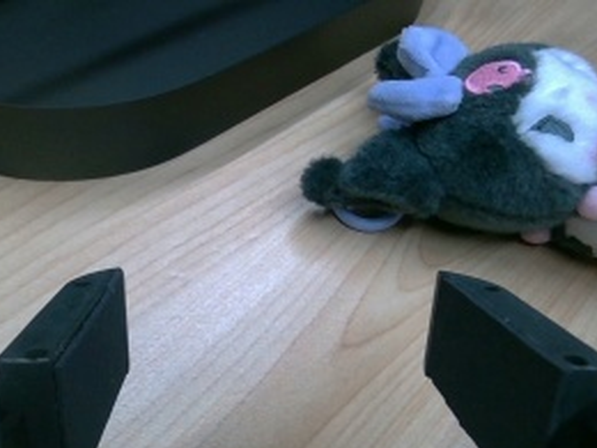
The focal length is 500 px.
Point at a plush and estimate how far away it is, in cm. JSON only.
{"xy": [494, 145], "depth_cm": 14.4}
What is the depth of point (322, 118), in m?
0.213
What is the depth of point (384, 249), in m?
0.171
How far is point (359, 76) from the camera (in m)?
0.234
